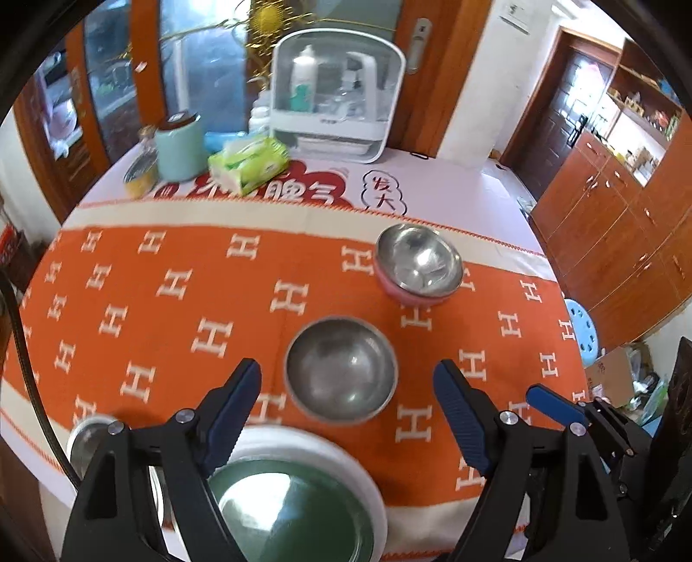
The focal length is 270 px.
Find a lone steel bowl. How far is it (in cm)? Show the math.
Location: (341, 368)
Edge pixels: (284, 371), (398, 371)
Apparent span = 398 - 284 = 114 px
Actual span ≈ 11.0 cm
Depth = focal length × actual span / apparent span = 270 × 11.0 / 114 = 26.1 cm
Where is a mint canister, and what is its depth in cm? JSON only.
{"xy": [179, 144], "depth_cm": 37.4}
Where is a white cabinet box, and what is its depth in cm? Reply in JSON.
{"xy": [337, 95], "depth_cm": 42.9}
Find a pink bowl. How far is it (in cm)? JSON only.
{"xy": [417, 263], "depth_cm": 35.9}
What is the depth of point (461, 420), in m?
0.083
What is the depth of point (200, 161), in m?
0.441
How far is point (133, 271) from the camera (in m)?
0.320
